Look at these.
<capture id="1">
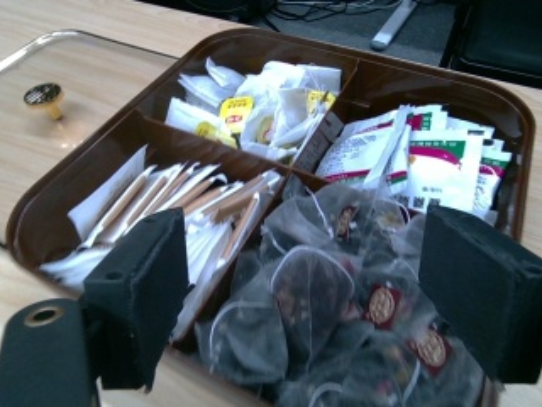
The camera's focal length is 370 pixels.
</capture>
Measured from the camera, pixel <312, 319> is 172 millimeters away.
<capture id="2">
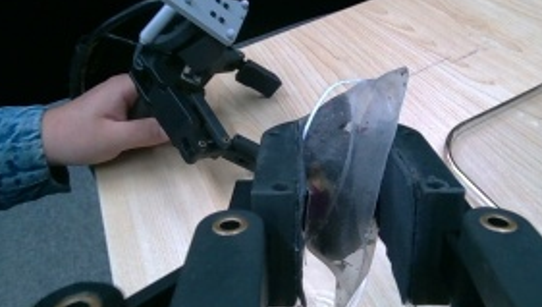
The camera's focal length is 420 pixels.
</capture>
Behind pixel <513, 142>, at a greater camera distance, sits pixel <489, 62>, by 69 millimeters.
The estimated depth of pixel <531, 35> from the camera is 403 millimeters.
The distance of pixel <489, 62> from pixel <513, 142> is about 106 millimeters.
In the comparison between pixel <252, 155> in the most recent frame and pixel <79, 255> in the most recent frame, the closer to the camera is pixel <252, 155> in the most recent frame.
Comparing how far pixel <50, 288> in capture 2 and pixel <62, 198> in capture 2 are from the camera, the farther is pixel <62, 198> in capture 2.
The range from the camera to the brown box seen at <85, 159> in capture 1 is 237 millimeters.
